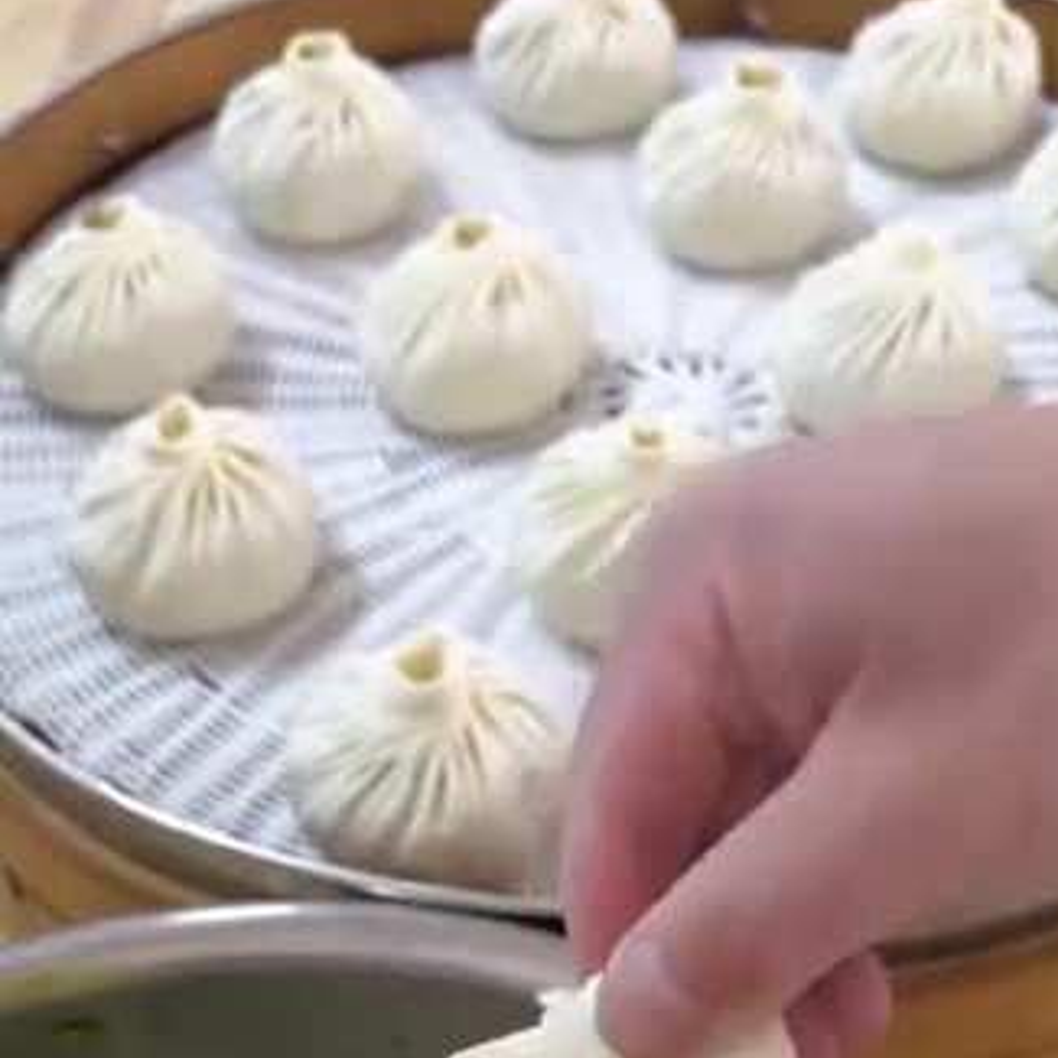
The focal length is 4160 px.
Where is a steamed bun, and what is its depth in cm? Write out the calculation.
Position in the image: (431, 766)
Endpoints: (297, 708), (558, 825)
Apparent size = √((558 − 297)² + (825 − 708)²) = 286 px
Real size ≈ 4.9 cm
Depth = focal length × real size ÷ apparent size = 4160 × 4.9 ÷ 286 = 71.3 cm
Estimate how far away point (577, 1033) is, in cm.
54.8
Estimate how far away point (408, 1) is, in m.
0.925
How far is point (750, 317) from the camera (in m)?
0.865
